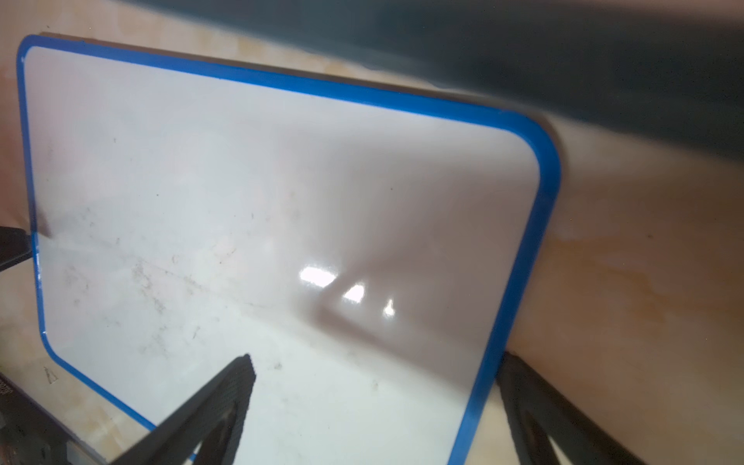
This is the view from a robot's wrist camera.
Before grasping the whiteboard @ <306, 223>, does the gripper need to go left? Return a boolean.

true

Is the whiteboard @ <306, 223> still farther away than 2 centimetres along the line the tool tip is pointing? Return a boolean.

true

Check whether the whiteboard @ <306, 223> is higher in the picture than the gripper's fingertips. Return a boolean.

true

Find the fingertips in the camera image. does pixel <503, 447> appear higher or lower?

lower

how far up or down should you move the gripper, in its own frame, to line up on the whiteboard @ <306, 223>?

up by 3.8 centimetres

